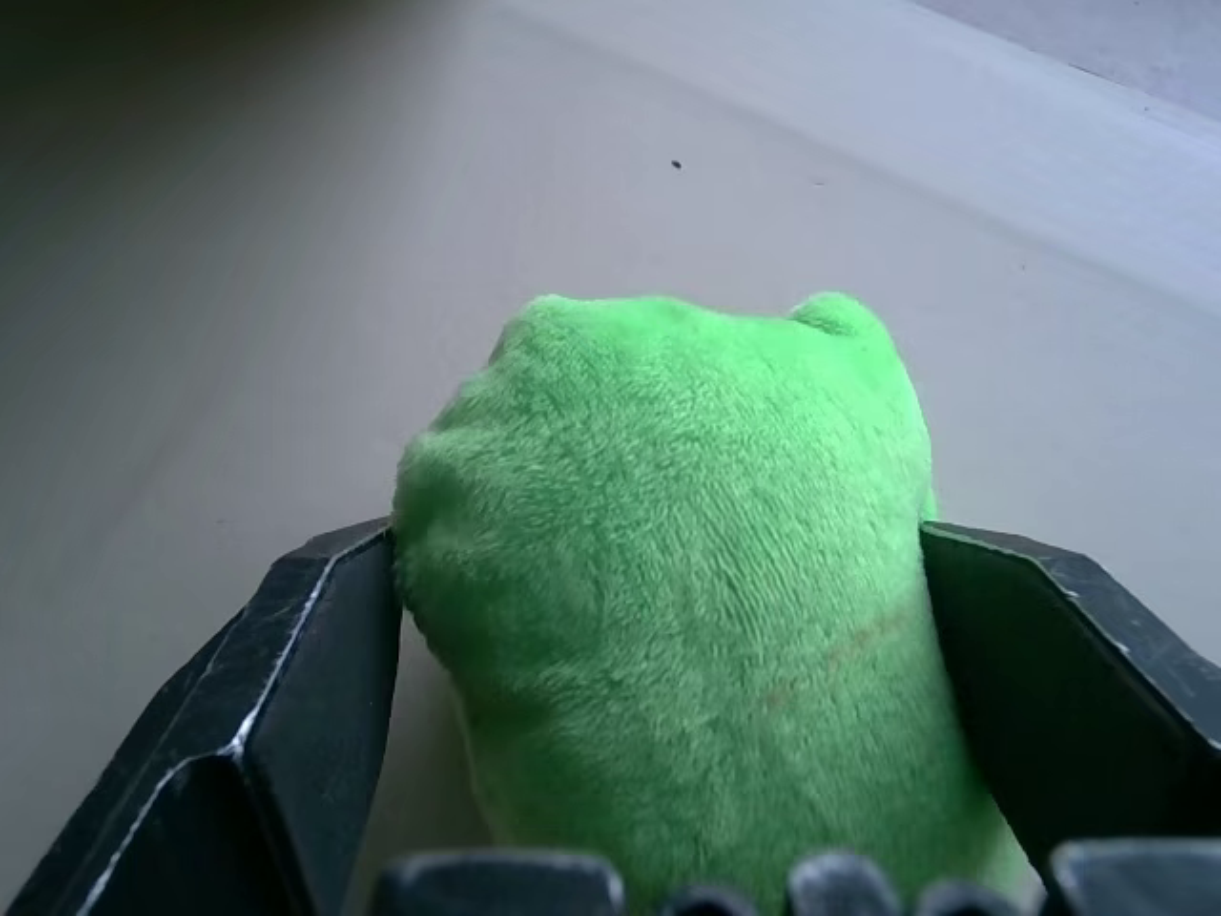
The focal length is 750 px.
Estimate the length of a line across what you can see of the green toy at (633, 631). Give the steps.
Real size ≈ 5.6 cm
Opposite edges: (448, 675), (922, 565)
Apparent size = √((922 − 448)² + (675 − 565)²) = 487 px
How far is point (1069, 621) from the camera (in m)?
0.068
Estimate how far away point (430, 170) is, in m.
0.167
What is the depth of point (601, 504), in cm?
7.9
